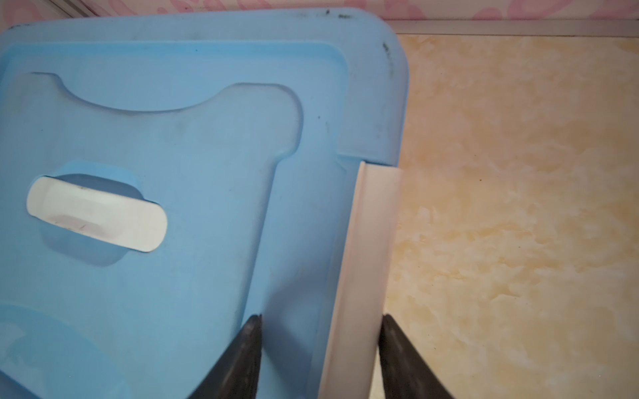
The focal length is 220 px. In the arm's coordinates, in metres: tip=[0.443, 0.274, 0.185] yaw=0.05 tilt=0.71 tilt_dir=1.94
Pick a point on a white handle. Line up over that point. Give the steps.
White handle: at (123, 220)
Spot straight below the gripper: (315, 328)
Offset right in the picture ≈ -0.113 m
Offset up in the picture ≈ 0.047 m
Picture right, in the arm's axes = (cos(yaw), sin(yaw)) = (cos(0.05), sin(0.05)) = (0.999, 0.050)
Picture up, in the arm's axes = (-sin(yaw), cos(yaw)) = (-0.050, 0.999)
Move = offset right × picture right + offset up × picture up = -0.113 × (0.999, 0.050) + 0.047 × (-0.050, 0.999) = (-0.115, 0.041) m
Goal = tip + move = (0.443, 0.274) + (-0.115, 0.041) = (0.328, 0.315) m
Distance to move = √((-0.115)² + 0.041²) = 0.122 m
Lined up before moving (within 0.02 m)? 0.122 ≥ 0.02, so no
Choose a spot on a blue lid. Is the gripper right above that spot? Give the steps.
Blue lid: at (225, 117)
Spot straight below the gripper: (315, 328)
Offset right in the picture ≈ -0.048 m
Offset up in the picture ≈ 0.097 m
Picture right, in the arm's axes = (cos(yaw), sin(yaw)) = (cos(0.05), sin(0.05)) = (0.999, 0.050)
Picture up, in the arm's axes = (-sin(yaw), cos(yaw)) = (-0.050, 0.999)
Move = offset right × picture right + offset up × picture up = -0.048 × (0.999, 0.050) + 0.097 × (-0.050, 0.999) = (-0.053, 0.095) m
Goal = tip + move = (0.443, 0.274) + (-0.053, 0.095) = (0.390, 0.369) m
Distance to move = √((-0.053)² + 0.095²) = 0.109 m
Lined up (within 0.02 m)? 0.109 ≥ 0.02, so no
